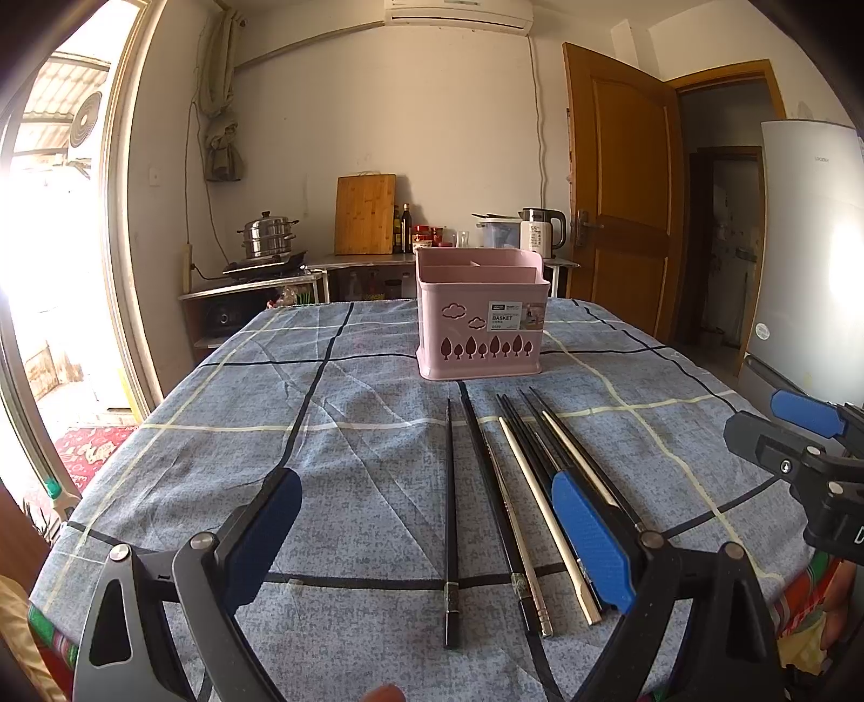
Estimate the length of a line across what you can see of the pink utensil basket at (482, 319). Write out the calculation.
Actual size ≈ 14.6 cm
Edge pixels: (418, 314), (546, 314)
Size in the image = 546 - 418 = 128 px
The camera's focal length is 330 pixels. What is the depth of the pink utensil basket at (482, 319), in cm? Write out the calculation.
Depth = focal length × actual size / size in the image = 330 × 14.6 / 128 = 37.6 cm
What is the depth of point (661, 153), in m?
1.145
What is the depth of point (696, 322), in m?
2.484
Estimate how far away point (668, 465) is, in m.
0.221
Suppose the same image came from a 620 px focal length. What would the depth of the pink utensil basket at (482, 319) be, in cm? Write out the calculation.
Depth = focal length × actual size / size in the image = 620 × 14.6 / 128 = 70.7 cm
